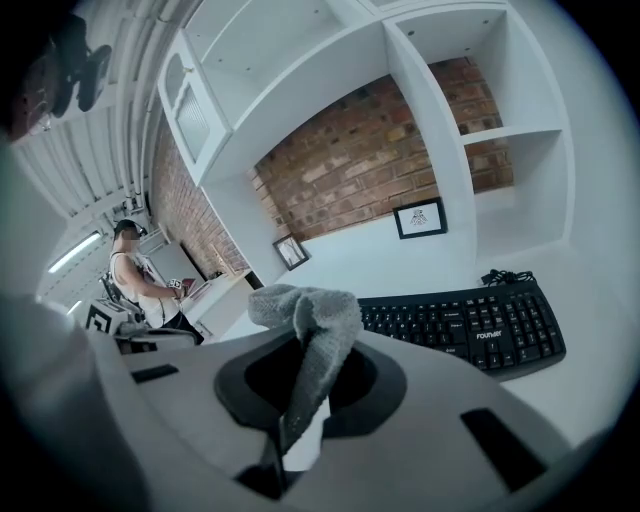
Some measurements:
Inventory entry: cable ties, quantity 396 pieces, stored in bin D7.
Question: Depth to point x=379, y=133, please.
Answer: approx. 16.7 inches

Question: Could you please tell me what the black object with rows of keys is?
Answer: It is a computer keyboard.

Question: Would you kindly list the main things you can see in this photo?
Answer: Keyboard, grey cloth, white shelves, picture frames, brick wall, person

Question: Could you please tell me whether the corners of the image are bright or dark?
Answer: Dark, nearly black

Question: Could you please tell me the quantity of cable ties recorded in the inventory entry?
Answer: The entry records 396 pieces of cable ties.

